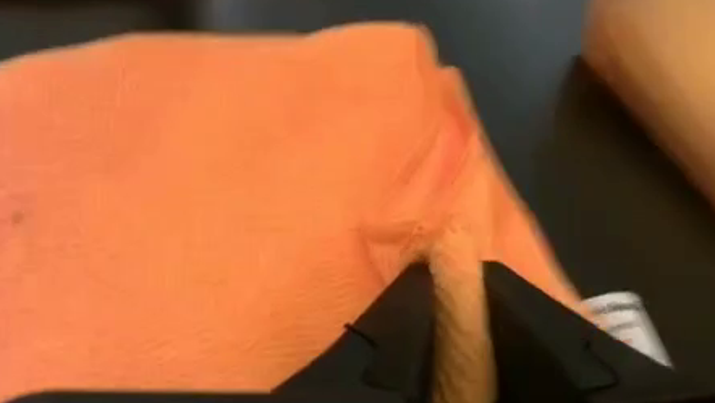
Prompt: At what distance from the camera does pixel (340,122) appear? (Unit: centimetres) Answer in a sentence.
Response: Pixel (340,122) sits about 16.1 cm away.

Prompt: Which one is farther, camera-wise: pixel (618,360) or pixel (554,136)? Answer in a sentence.
Response: I think pixel (554,136).

Prompt: Between pixel (359,117) and pixel (397,241), what's closest to the camera? Tell me briefly.
Response: Pixel (397,241), it seems.

Prompt: How far away from the viewer does pixel (507,23) sit? (Unit: centimetres) Tell me briefly.
Response: 23.3 cm or so.

Prompt: Can you measure pixel (359,117) to pixel (660,38)? (Unit: centimetres) Answer in a sentence.
Response: That's roughly 10.6 cm.

Prompt: What's the distance to pixel (660,38) from the camera position? (Unit: centimetres) Answer in a sentence.
Response: I'd say 16.7 cm.

